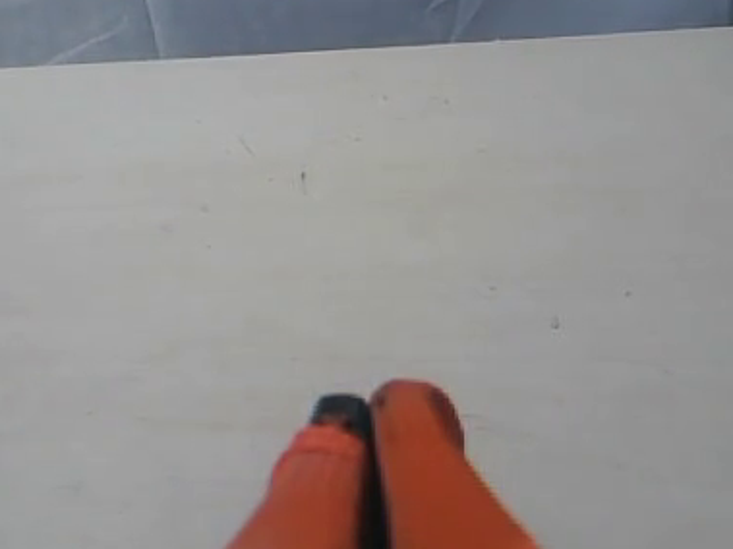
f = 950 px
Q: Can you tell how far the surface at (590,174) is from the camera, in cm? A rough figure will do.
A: Maybe 52 cm.
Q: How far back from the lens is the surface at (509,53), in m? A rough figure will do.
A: 0.66 m, roughly.
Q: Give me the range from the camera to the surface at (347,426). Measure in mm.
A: Approximately 107 mm.
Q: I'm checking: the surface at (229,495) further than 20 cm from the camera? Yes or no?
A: Yes
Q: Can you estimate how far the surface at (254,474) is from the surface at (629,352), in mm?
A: approx 161 mm
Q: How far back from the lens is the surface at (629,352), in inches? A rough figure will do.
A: 16 in.
